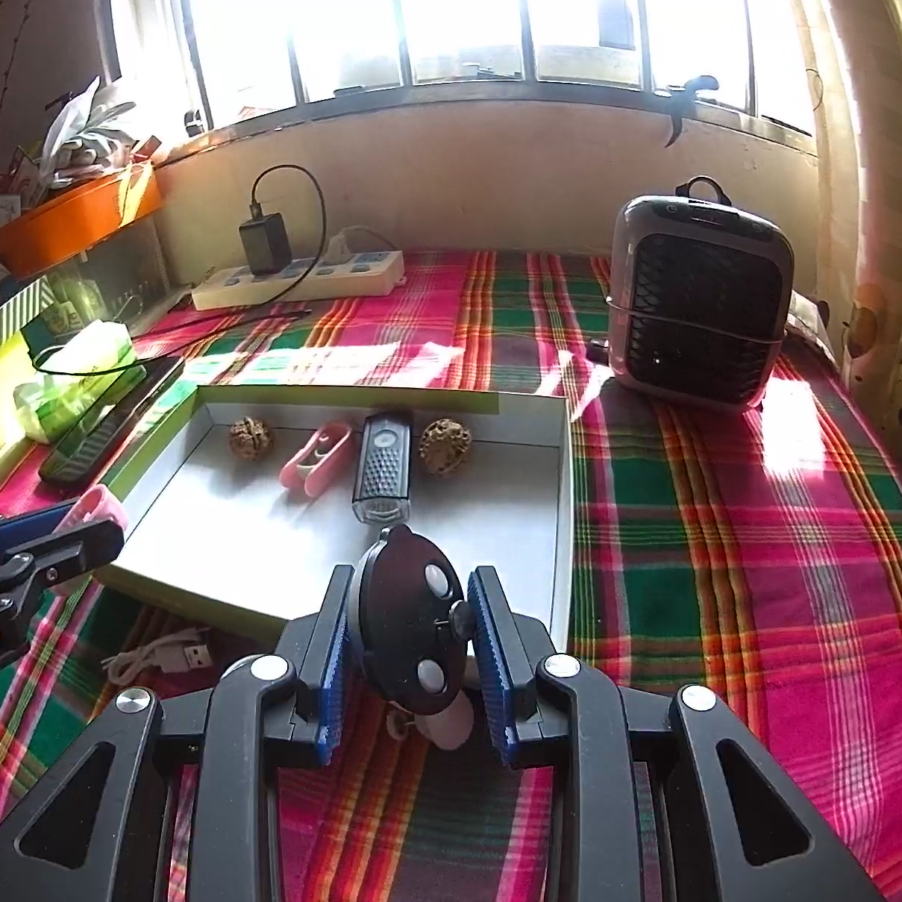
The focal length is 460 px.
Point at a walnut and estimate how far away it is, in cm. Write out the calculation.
Pixel: (448, 439)
Edge pixels: (424, 465), (464, 426)
Span in pixels = sqrt((464 - 424)^2 + (465 - 426)^2) = 56 px
True span ≈ 2.8 cm
Distance = focal length * true span / span in pixels = 460 * 2.8 / 56 = 23.0 cm
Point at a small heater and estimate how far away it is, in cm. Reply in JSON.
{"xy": [700, 274], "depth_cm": 20.6}
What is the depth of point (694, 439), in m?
0.25
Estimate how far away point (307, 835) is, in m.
0.12
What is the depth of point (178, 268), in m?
0.60
